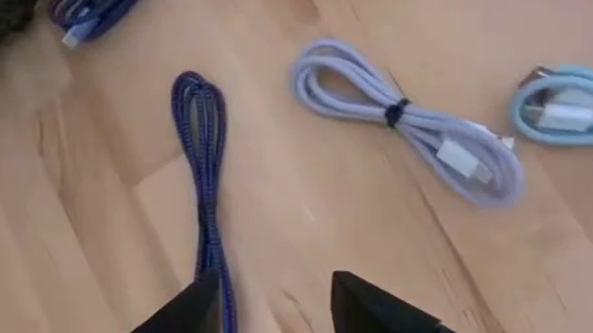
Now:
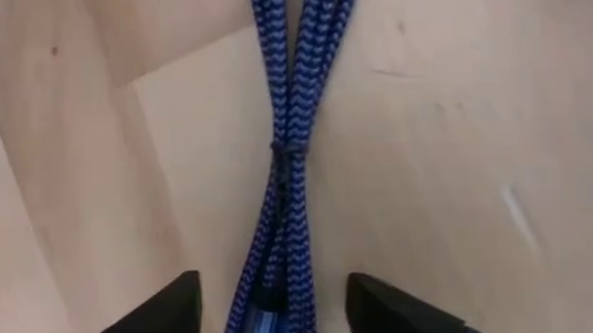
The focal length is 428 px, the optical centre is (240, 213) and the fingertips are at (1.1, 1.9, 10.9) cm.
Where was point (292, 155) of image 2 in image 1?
[205, 206]
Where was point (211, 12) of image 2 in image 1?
[165, 149]
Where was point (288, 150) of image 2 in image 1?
[207, 205]
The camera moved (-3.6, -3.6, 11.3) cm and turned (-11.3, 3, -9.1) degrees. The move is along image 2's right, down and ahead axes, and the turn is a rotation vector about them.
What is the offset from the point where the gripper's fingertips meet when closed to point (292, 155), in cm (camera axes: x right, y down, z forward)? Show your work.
Match in image 1: (205, 206)
Lens distortion: small
Without the rotation = (205, 206) rotated by (11.3, -3, 9.1) degrees = (190, 113)
Parallax in x = 190 − 292 = -102 px
Pixels from centre = 190 − 240 = -50 px
Depth = (focal length × move right − pixels from centre × move ahead) ÷ parallax = (428 × (-3.6) − (-50) × 11.3) ÷ (-102) = (-1540.8 − (-565)) ÷ (-102) = -975.8 ÷ (-102) = 9.6 cm
Right of the camera = (x − centre x) × depth ÷ focal length = (292 − 240) × 9.6 ÷ 428 = 1.2 cm
Down from the camera = (y − centre y) × depth ÷ focal length = (155 − 213) × 9.6 ÷ 428 = -1.3 cm
From the fingertips = (right, down, depth) − fingertips = (1.2, -1.3, 9.6) − (1.1, 1.9, 10.9) = (0.1, -3.2, -1.3) cm
If I closed now, would that point be between the fingertips? no
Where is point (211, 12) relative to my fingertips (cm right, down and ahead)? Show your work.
Match in image 1: (165, 149)
Lens distortion: small
Without the rotation = (165, 149) rotated by (11.3, -3, 9.1) degrees = (156, 44)
Parallax in x = 156 − 211 = -55 px
Pixels from centre = 156 − 240 = -84 px
Depth = (focal length × move right − pixels from centre × move ahead) ÷ parallax = (428 × (-3.6) − (-84) × 11.3) ÷ (-55) = (-1540.8 − (-949.2)) ÷ (-55) = -591.6 ÷ (-55) = 10.8 cm
Right of the camera = (x − centre x) × depth ÷ focal length = (211 − 240) × 10.8 ÷ 428 = -0.7 cm
Down from the camera = (y − centre y) × depth ÷ focal length = (12 − 213) × 10.8 ÷ 428 = -5.1 cm
From the fingertips = (right, down, depth) − fingertips = (-0.7, -5.1, 10.8) − (1.1, 1.9, 10.9) = (-1.8, -7.0, -0.1) cm
If I closed now, would that point be between the fingertips? no
